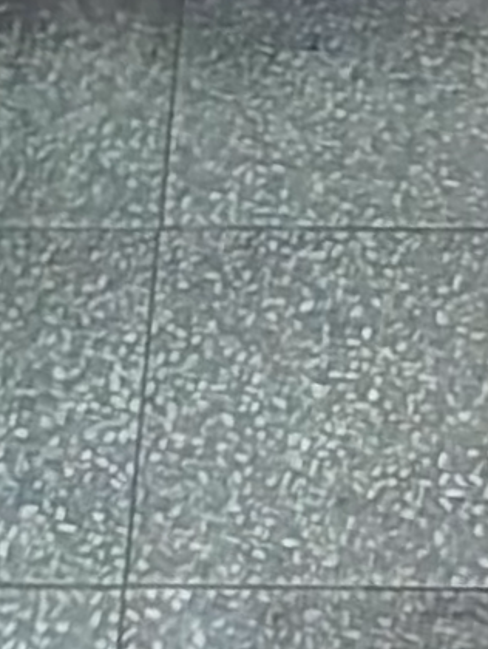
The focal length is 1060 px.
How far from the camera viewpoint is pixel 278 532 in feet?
3.609

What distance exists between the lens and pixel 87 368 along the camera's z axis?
1.190 metres

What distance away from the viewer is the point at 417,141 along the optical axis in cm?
123.4

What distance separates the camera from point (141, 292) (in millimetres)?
1213

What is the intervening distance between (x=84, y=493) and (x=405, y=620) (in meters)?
0.356

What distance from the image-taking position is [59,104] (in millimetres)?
1313

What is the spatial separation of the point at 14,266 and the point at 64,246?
5.9 centimetres

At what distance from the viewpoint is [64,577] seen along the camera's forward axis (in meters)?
1.111

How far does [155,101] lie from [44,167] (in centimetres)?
15.3

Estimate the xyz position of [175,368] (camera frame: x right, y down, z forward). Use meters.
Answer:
(-0.073, 0.048, 1.178)

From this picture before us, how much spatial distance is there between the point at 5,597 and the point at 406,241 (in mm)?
564

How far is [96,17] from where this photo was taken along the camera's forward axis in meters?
1.351

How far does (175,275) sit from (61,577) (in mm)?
344

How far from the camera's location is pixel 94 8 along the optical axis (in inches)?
53.33

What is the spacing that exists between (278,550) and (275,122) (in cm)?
50.1

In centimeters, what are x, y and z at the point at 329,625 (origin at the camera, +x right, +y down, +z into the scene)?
(8.7, 30.0, 106.4)

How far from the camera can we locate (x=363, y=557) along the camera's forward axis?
1079 millimetres

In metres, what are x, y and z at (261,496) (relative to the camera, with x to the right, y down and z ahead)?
(0.020, 0.179, 1.115)
